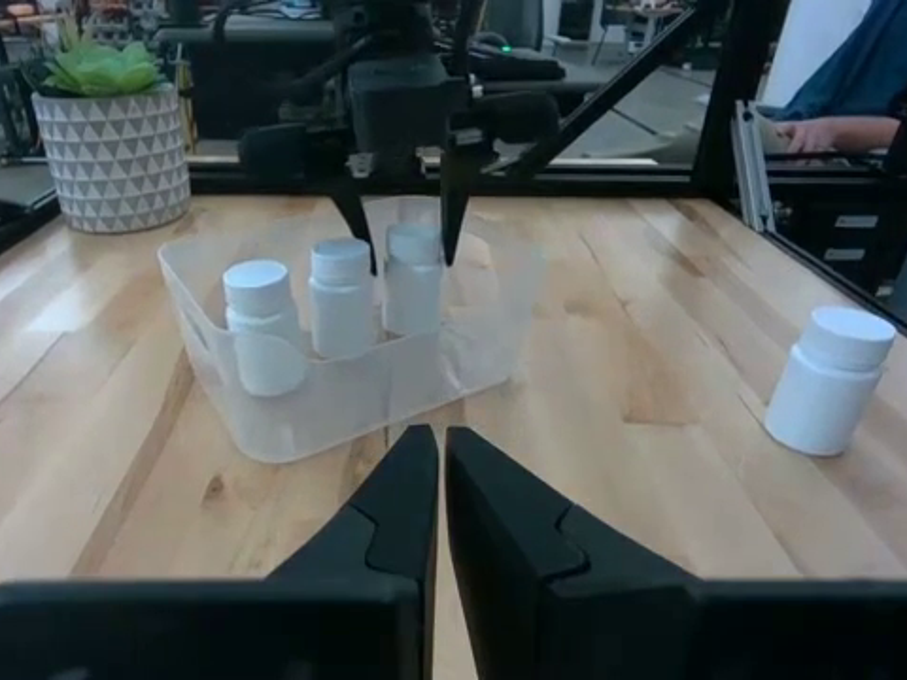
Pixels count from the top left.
On which side, left or right, of the fingers is the white cap at <847, 337>? Tell me briefly.
To reach the white cap at <847, 337>, the hand has to go right.
Work out how far the white cap at <847, 337> is from the camera's viewpoint. Tell me briefly.
The camera sees the white cap at <847, 337> at a depth of 0.294 m.
